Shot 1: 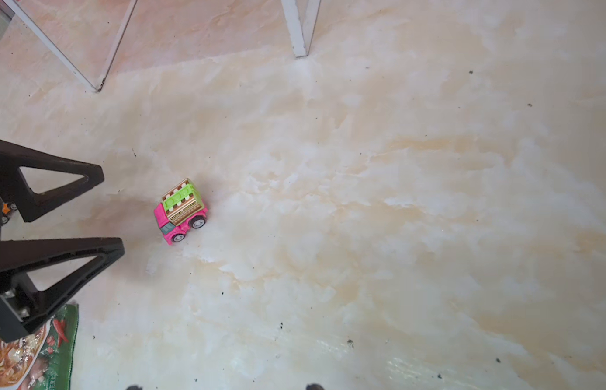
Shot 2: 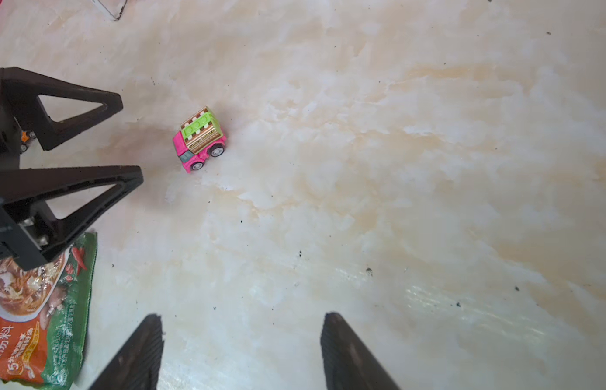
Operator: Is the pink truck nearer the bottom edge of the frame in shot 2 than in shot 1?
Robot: no
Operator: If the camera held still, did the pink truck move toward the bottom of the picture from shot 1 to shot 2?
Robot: no
